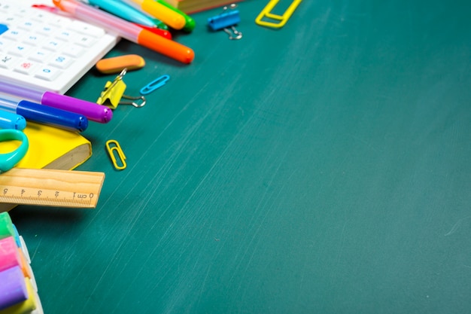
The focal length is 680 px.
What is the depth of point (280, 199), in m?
0.400
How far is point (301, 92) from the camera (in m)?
0.466
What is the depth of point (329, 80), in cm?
47.5
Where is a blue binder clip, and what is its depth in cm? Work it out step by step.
Location: (226, 22)
Endpoints: (210, 17), (241, 33)
Span in the image = √((241 - 210)² + (33 - 17)²) = 35 px
Physical span ≈ 2.7 cm
Distance from the camera = focal length · physical span / span in the image = 680 · 2.7 / 35 = 52.5 cm
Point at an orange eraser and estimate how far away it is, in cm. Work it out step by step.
Location: (120, 63)
Endpoints: (96, 67), (144, 61)
Span in the image = √((144 - 96)² + (67 - 61)²) = 48 px
Physical span ≈ 3.3 cm
Distance from the camera = focal length · physical span / span in the image = 680 · 3.3 / 48 = 46.8 cm
